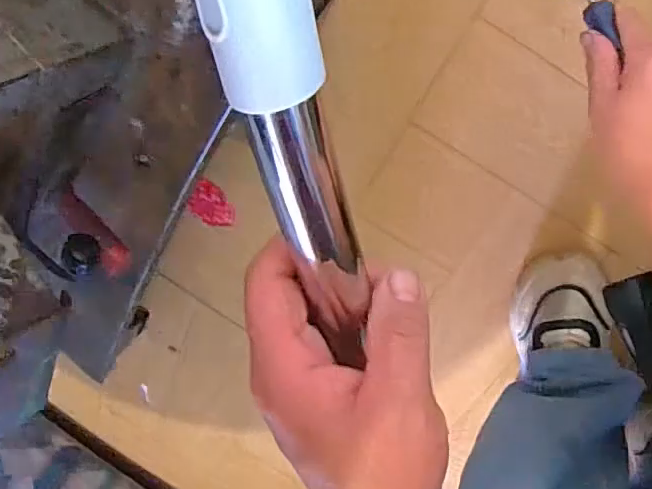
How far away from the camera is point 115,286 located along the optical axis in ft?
2.13

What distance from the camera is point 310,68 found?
0.534ft

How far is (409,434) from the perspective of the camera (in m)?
0.20

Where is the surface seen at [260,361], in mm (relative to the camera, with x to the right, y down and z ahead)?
(-24, 41, 216)

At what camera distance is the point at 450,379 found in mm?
695

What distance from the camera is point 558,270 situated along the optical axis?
55.7cm

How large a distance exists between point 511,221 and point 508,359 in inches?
6.59

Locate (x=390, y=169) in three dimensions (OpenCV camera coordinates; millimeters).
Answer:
(64, -74, 608)

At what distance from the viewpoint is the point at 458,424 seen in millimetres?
725

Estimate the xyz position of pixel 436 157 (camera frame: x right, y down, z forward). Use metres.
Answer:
(0.106, -0.085, 0.584)

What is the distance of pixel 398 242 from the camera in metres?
0.65

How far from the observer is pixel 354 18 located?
1.803 ft

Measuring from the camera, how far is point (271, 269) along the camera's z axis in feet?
0.71
